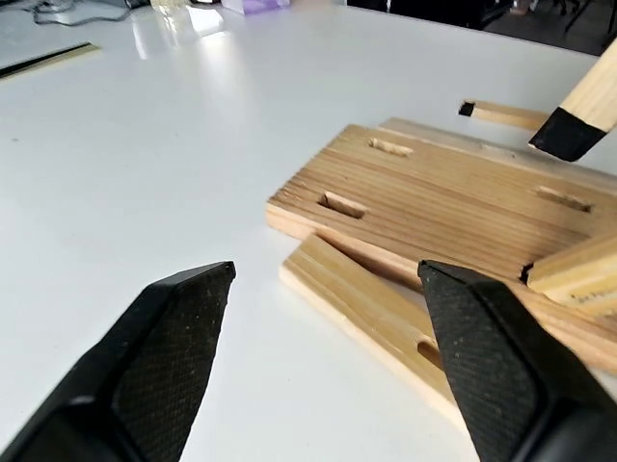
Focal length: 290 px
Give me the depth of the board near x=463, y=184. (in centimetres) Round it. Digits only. 24
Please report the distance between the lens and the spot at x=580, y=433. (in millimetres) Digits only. 44
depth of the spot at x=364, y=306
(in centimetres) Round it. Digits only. 16
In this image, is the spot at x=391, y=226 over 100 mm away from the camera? yes
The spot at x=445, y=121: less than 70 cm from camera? yes
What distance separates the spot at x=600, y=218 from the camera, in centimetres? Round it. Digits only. 21
